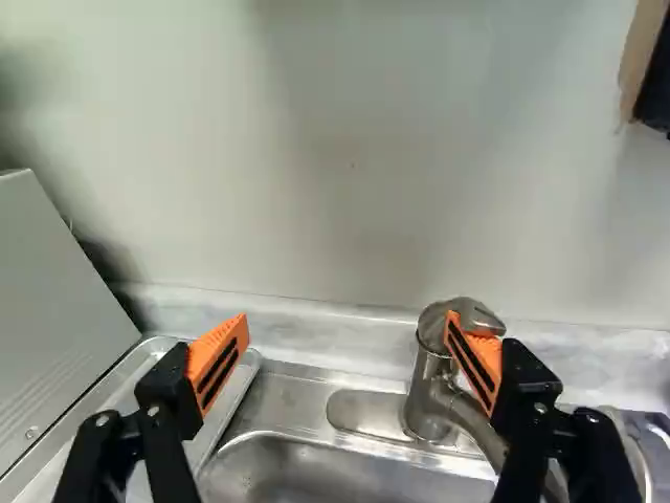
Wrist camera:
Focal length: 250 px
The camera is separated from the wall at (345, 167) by 28 cm.
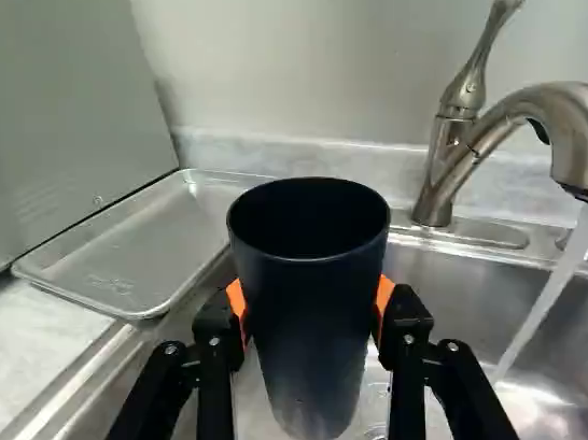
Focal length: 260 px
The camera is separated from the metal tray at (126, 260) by 35 cm.
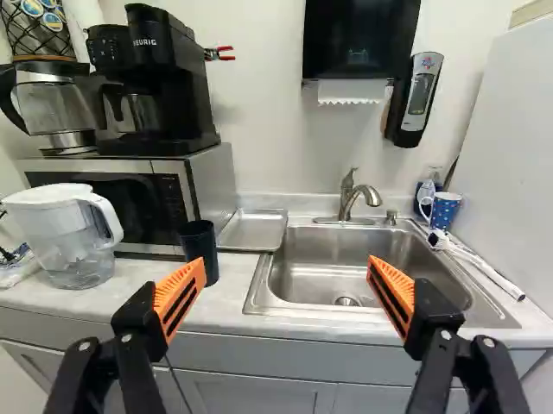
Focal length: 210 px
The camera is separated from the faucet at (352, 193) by 78 cm.
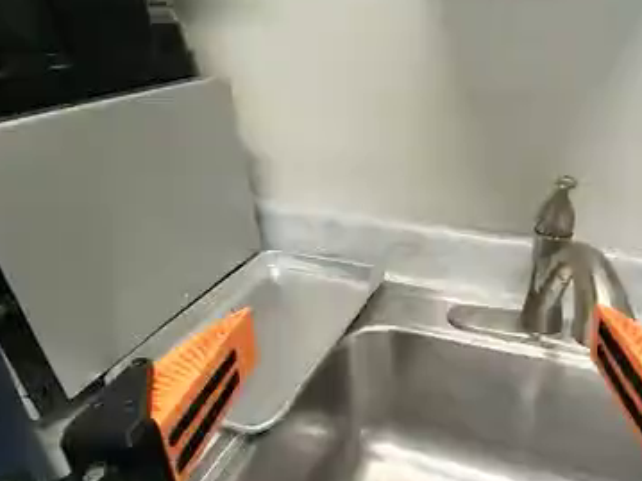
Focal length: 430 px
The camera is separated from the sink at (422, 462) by 62 cm.
